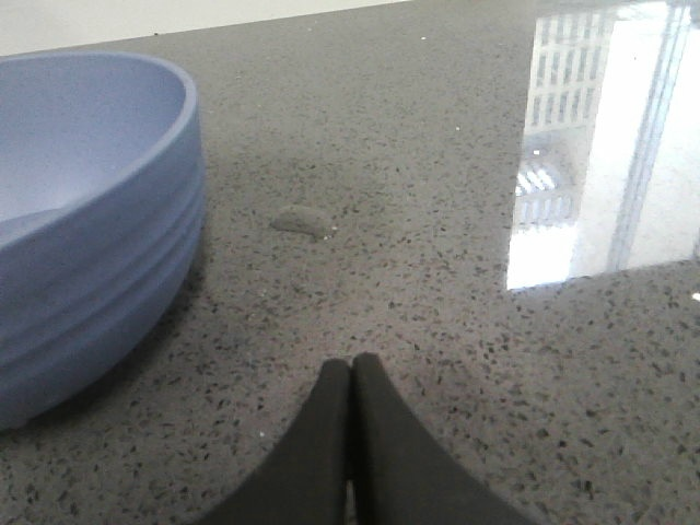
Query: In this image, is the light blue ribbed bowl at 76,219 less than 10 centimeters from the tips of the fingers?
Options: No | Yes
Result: Yes
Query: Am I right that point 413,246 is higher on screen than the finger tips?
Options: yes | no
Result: yes
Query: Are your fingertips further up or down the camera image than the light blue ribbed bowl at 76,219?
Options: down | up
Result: down
